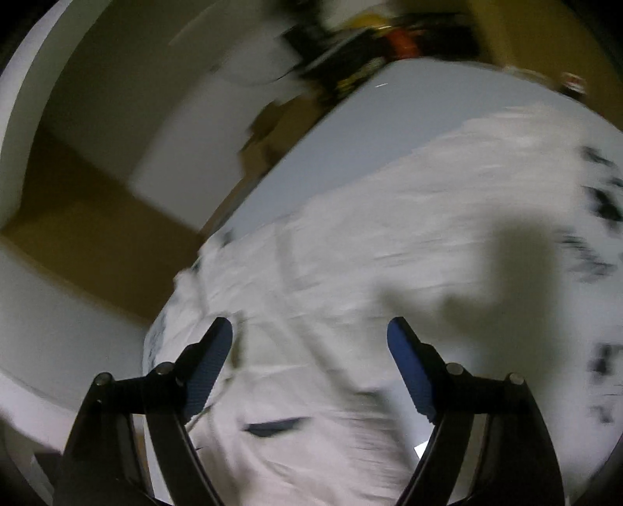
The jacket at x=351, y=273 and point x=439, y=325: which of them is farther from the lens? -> The jacket at x=351, y=273.
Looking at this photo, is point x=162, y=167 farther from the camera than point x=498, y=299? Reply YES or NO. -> YES.
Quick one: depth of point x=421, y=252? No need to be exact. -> 18 cm.
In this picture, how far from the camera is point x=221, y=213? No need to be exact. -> 178 cm.
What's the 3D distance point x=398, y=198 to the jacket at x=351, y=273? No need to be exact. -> 9 cm.
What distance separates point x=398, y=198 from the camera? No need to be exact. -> 22 cm.
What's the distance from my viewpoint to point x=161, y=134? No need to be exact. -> 134 cm.
